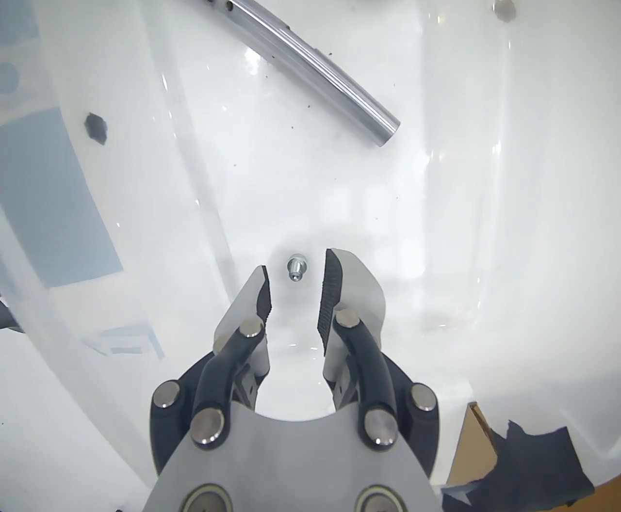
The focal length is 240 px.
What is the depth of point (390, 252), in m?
0.150
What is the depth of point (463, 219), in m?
0.139
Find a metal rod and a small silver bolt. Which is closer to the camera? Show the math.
Metal rod: at (304, 61), depth ≈ 10.2 cm
Small silver bolt: at (296, 265), depth ≈ 14.9 cm
Comparison: 10.2 < 14.9
Closer: metal rod
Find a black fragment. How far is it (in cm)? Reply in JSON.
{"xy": [95, 125], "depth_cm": 12.2}
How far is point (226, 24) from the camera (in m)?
0.106
